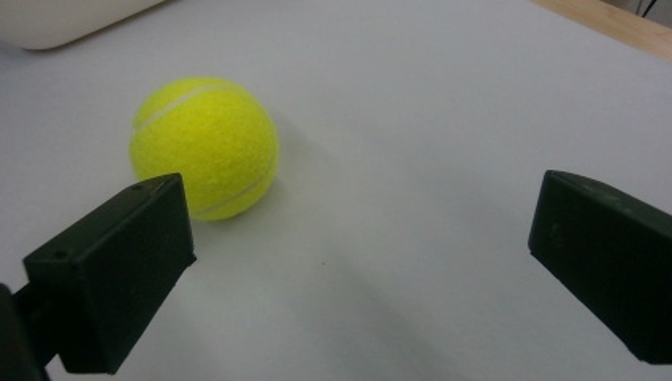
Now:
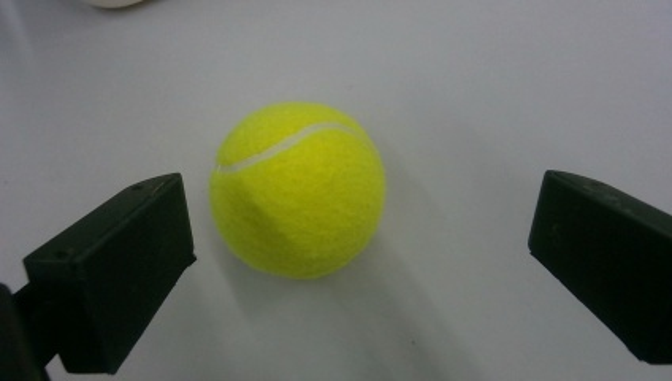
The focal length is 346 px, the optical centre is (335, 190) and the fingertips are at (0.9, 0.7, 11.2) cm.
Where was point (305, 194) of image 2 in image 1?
[199, 131]
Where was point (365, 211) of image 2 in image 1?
[253, 146]
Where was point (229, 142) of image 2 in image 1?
[141, 110]
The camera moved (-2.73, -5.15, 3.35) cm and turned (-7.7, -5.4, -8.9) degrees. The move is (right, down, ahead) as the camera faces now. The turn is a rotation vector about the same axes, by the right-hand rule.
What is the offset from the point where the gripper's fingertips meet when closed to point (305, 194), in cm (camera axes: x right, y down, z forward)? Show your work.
In image 1: (199, 131)
Lens distortion: small
Without the rotation = (199, 131) rotated by (7.7, 5.4, 8.9) degrees = (245, 66)
Disparity in y = 66 - 194 = -128 px
Pixels from centre = 66 - 190 = -124 px
Depth = (focal length · move down - pixels from centre · move ahead) / disparity = (346 · (-5.15) - (-124) · 3.35) / (-128) = (-1781.9 - (-415.4)) / (-128) = -1366.5 / (-128) = 10.7 cm
Right of the camera = (x - centre x) · depth / focal length = (305 - 335) · 10.7 / 346 = -0.9 cm
Down from the camera = (y - centre y) · depth / focal length = (194 - 190) · 10.7 / 346 = 0.1 cm
From the fingertips = (right, down, depth) - fingertips = (-0.9, 0.1, 10.7) - (0.9, 0.7, 11.2) = (-1.8, -0.6, -0.5) cm
Would closing now pinch that exact spot? yes
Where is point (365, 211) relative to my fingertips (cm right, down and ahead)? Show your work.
In image 1: (253, 146)
Lens distortion: small
Without the rotation = (253, 146) rotated by (7.7, 5.4, 8.9) degrees = (296, 89)
Disparity in y = 89 - 211 = -122 px
Pixels from centre = 89 - 190 = -101 px
Depth = (focal length · move down - pixels from centre · move ahead) / disparity = (346 · (-5.15) - (-101) · 3.35) / (-122) = (-1781.9 - (-338.35)) / (-122) = -1443.55 / (-122) = 11.8 cm
Right of the camera = (x - centre x) · depth / focal length = (365 - 335) · 11.8 / 346 = 1.0 cm
Down from the camera = (y - centre y) · depth / focal length = (211 - 190) · 11.8 / 346 = 0.7 cm
From the fingertips = (right, down, depth) - fingertips = (1.0, 0.7, 11.8) - (0.9, 0.7, 11.2) = (0.1, 0.0, 0.6) cm
Would closing now pinch that exact spot? maybe
